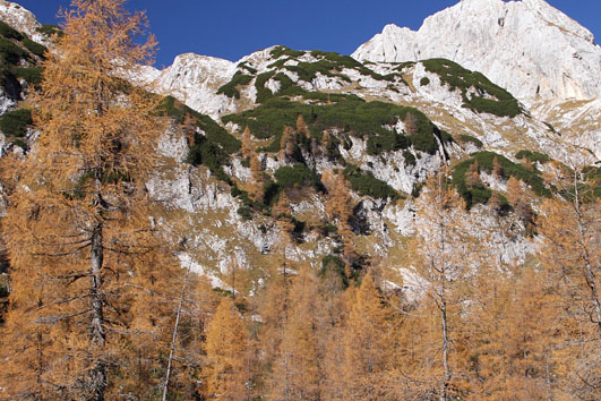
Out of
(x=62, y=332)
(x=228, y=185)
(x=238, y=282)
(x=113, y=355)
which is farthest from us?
(x=228, y=185)

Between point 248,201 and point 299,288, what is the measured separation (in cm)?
2597

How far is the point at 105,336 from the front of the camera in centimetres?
1154

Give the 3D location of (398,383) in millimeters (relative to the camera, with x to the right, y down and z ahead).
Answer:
(3583, 6629, 17287)

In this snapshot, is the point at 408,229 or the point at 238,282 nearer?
the point at 238,282

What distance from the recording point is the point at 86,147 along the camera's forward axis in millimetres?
11585

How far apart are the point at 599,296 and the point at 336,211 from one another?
60.5 meters

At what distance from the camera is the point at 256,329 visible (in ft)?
132

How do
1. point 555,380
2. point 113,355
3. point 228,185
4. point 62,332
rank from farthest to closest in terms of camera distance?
point 228,185 > point 555,380 > point 62,332 > point 113,355

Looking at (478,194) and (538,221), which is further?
(478,194)

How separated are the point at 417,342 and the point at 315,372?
8602 millimetres

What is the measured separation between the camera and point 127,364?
11172 mm

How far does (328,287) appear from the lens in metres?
47.8

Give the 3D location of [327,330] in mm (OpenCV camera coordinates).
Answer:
(2004, 9182, 34511)

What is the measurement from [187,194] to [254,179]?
1021 cm

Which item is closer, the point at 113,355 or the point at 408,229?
the point at 113,355

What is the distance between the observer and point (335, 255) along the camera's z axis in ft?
213

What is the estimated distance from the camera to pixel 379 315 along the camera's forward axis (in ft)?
98.4

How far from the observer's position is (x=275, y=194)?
7273cm

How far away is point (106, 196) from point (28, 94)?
3083 mm

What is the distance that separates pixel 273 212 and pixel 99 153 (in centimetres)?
5651

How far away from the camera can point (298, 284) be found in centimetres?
4604

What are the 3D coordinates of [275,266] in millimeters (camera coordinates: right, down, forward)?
(-2872, 8332, 62078)
